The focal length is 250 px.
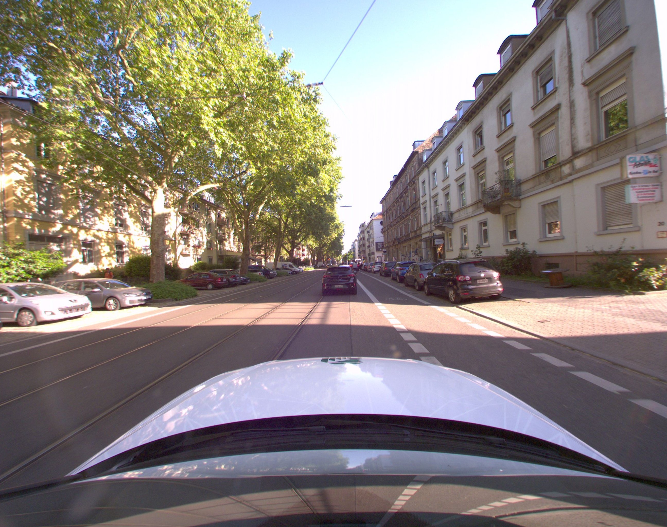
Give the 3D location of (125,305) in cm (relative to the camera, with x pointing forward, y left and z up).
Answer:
(1131, 965, -192)

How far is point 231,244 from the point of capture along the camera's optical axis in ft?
163

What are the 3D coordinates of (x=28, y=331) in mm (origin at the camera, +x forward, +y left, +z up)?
(7801, 9668, -2147)

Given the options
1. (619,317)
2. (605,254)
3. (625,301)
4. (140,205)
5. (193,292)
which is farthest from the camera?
(140,205)

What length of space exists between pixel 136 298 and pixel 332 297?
925 cm

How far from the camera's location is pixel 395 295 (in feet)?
39.1

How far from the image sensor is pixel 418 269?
13.7 meters

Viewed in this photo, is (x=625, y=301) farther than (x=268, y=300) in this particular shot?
No

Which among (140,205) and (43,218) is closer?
(43,218)

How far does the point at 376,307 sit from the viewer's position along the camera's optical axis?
8.50 m

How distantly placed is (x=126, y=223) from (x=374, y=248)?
61.3 meters

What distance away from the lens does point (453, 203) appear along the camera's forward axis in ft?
75.2

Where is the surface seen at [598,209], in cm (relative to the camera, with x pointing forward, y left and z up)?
(995, -1039, 209)

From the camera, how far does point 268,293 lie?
14.1 m

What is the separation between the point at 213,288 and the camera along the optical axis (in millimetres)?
19786

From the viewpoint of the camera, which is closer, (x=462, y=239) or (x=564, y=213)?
(x=564, y=213)

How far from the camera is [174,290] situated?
568 inches

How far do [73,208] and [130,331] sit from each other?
2123 cm

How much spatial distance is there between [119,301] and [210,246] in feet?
109

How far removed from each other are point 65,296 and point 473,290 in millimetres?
14900

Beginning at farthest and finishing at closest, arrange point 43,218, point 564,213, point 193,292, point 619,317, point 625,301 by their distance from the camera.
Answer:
point 43,218 > point 193,292 > point 564,213 > point 625,301 > point 619,317

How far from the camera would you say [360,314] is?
7.56 m

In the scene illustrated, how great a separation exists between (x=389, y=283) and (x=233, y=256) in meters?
39.5
